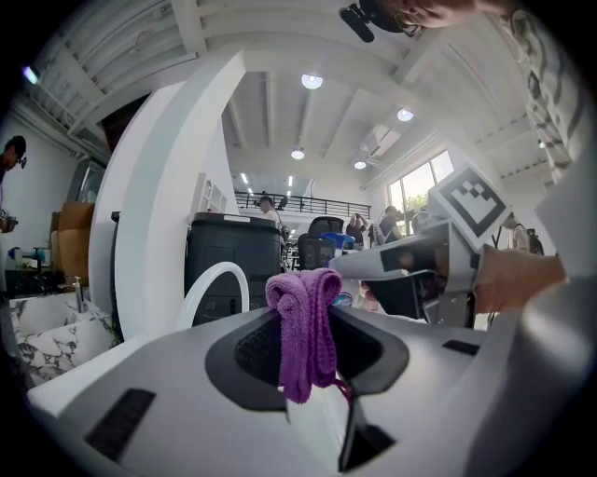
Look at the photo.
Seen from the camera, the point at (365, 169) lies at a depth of 21.0 feet.
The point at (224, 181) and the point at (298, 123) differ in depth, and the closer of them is the point at (224, 181).
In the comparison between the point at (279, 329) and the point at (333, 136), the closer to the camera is the point at (279, 329).
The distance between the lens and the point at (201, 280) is 0.4 feet.
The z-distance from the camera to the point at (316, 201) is 20.5 feet.
